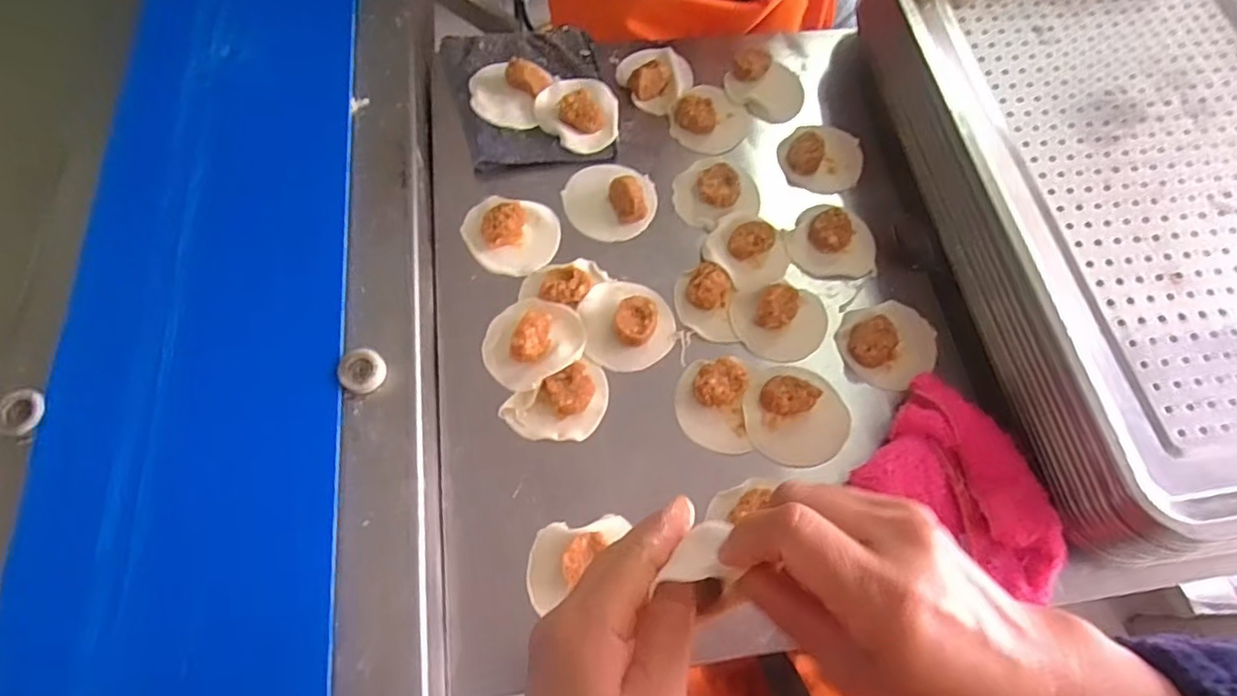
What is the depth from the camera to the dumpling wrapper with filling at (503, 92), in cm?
58.9
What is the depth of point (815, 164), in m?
0.596
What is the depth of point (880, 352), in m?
0.520
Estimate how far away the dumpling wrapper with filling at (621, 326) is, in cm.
52.0
